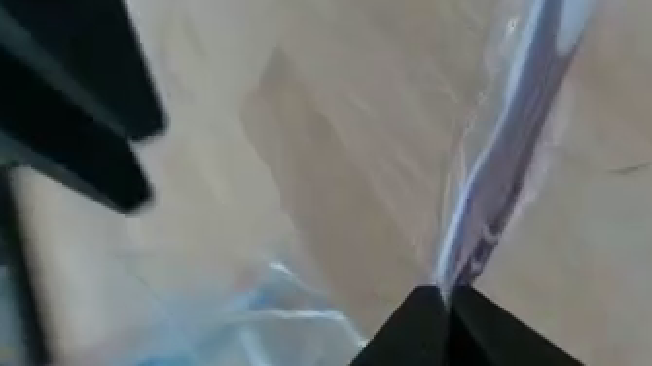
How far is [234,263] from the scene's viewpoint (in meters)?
0.340

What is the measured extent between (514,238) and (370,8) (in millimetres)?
122

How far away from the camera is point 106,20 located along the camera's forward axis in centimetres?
18.4

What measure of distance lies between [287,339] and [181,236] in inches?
4.46

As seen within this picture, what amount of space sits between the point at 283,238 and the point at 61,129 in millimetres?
124

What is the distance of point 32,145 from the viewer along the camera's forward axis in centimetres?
20.9

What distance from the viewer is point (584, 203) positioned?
193 mm

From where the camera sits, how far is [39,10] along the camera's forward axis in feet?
0.574

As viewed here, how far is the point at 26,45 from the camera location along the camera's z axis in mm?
172

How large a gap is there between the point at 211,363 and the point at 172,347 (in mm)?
44

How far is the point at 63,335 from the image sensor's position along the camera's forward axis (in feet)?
1.693

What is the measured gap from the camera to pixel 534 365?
0.072 meters

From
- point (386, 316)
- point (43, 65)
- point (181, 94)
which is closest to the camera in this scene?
point (43, 65)

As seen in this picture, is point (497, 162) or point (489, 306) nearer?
point (489, 306)

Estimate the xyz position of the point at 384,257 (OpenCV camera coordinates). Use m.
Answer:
(0.024, 0.031, 0.258)

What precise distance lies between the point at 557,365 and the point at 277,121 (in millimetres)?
258

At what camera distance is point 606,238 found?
187 mm

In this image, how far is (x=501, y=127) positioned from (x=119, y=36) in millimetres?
127

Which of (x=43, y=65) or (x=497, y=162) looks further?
(x=497, y=162)

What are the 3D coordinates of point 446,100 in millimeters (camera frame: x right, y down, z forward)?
(46, -31, 238)

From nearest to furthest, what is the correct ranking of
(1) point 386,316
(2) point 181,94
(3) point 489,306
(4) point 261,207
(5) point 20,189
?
(3) point 489,306 < (1) point 386,316 < (4) point 261,207 < (2) point 181,94 < (5) point 20,189

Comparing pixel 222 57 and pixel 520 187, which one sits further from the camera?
pixel 222 57

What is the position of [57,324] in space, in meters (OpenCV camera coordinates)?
(-0.216, 0.114, 0.525)
